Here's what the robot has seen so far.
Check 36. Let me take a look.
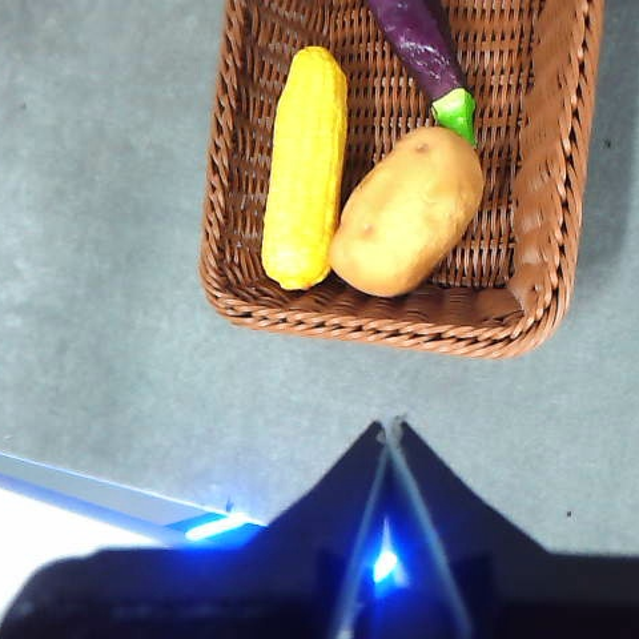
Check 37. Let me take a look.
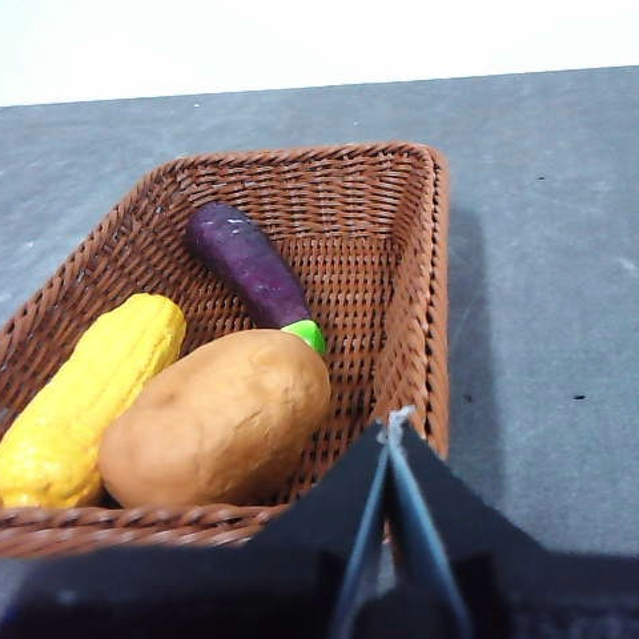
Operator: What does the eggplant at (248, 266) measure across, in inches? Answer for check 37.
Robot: 1.1 in
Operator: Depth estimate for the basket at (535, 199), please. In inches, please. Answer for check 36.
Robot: 11.7 in
